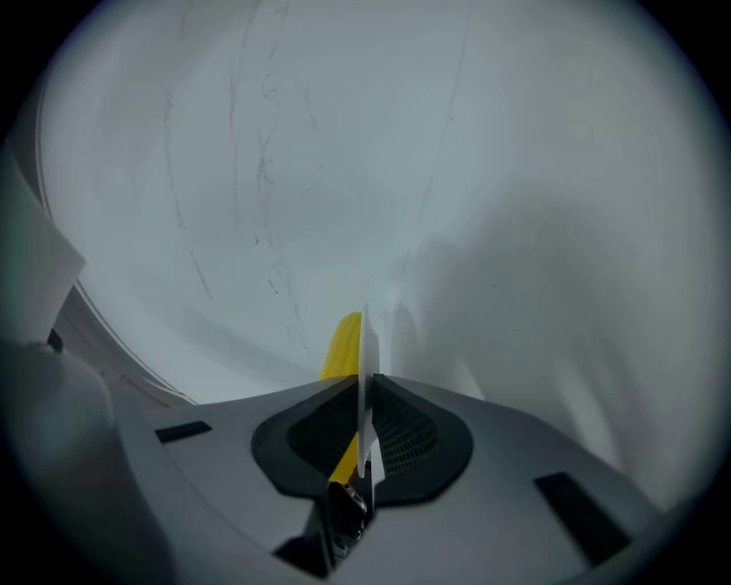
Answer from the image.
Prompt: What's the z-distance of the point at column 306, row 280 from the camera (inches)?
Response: 8.8 inches.

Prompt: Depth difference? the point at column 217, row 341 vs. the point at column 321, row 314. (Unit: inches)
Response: 2.3 inches.

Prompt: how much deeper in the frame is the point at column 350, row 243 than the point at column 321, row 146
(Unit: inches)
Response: 2.5 inches.

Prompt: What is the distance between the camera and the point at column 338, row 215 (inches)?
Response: 6.8 inches.

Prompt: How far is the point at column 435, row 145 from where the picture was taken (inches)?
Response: 5.0 inches.

